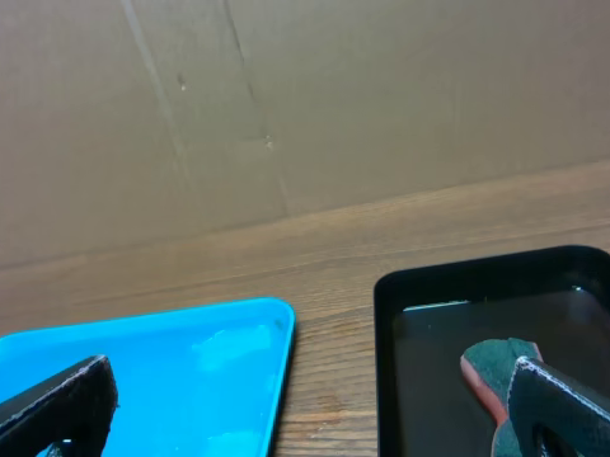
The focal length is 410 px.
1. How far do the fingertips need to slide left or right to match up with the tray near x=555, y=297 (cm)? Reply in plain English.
Maybe 20.6 cm right.
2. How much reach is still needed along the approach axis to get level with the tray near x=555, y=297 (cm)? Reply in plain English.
The tray near x=555, y=297: 21.9 cm.
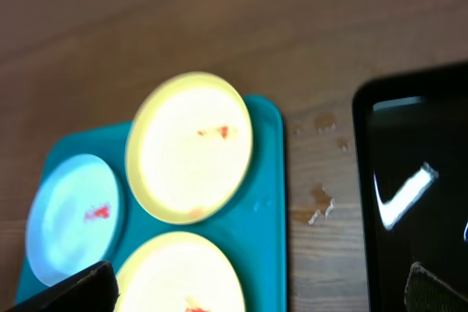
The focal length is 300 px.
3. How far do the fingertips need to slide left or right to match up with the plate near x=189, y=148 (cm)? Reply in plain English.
Maybe 9.1 cm left.
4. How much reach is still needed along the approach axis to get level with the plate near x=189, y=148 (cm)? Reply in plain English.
The plate near x=189, y=148: 28.6 cm.
